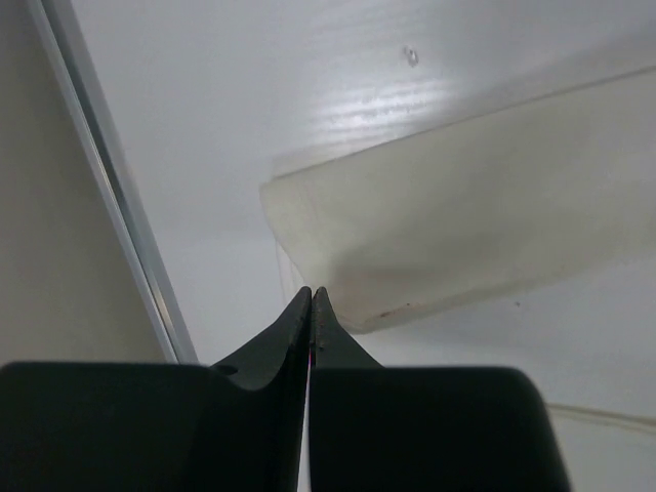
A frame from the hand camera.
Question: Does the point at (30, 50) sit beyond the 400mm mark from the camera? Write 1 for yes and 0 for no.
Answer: 0

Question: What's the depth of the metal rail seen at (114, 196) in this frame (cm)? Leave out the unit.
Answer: 24.0

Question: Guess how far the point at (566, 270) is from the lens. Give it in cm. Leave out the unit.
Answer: 16.6

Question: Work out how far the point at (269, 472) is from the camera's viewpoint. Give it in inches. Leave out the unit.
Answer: 2.4

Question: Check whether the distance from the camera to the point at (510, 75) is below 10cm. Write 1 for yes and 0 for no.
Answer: 0

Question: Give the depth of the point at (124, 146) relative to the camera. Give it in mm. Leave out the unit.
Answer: 212

